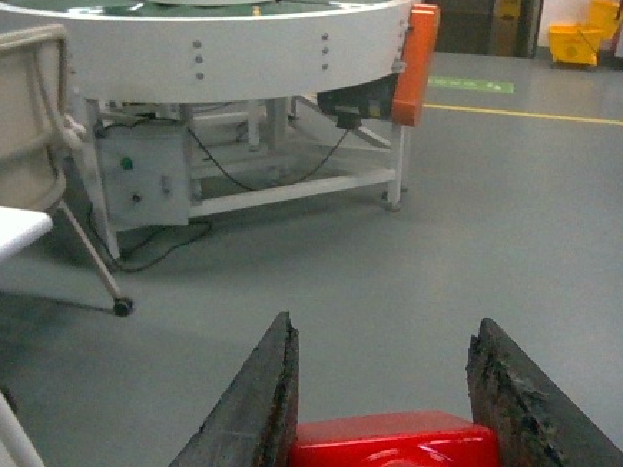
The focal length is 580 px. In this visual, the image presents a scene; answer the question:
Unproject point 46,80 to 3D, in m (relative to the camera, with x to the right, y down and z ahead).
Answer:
(-0.591, -0.341, 1.285)

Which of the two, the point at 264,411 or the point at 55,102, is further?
the point at 55,102

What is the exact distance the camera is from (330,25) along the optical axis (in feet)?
5.55

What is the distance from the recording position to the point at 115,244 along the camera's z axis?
1933mm

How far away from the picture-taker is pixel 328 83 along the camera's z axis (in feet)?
5.79

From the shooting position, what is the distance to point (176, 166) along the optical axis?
1817 millimetres

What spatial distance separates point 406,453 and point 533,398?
0.061 feet

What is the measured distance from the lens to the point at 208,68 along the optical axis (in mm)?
1609

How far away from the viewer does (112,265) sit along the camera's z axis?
198.4 centimetres

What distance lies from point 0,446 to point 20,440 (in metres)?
0.03

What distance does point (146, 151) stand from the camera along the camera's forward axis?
69.99 inches

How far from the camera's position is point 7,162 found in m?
1.28

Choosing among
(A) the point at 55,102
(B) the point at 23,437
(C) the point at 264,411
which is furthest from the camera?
(A) the point at 55,102

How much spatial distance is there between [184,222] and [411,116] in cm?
86.3

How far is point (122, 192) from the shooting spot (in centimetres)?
183.3

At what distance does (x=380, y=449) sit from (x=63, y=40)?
1.47 meters

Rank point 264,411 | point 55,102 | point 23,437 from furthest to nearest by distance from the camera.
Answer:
point 55,102 > point 23,437 > point 264,411

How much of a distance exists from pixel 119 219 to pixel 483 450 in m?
1.89

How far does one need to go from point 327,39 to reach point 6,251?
1.25 metres

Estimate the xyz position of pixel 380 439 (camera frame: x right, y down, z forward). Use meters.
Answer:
(0.009, 0.028, 0.080)

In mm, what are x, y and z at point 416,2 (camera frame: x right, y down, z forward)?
(377, -839, 2032)
